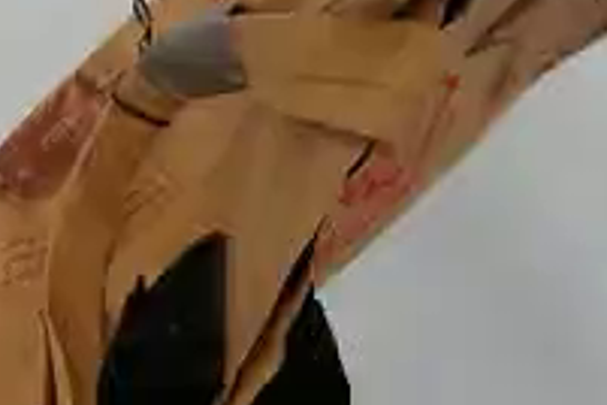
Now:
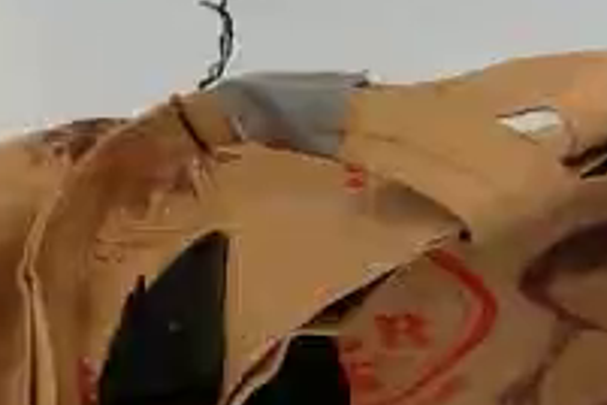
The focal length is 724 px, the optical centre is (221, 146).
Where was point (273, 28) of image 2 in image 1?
out of view
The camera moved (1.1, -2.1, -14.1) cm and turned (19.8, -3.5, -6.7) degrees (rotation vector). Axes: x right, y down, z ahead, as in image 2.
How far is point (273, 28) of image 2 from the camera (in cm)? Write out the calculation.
In image 1: out of view, so can't triangulate
Depth ≈ 128.5 cm
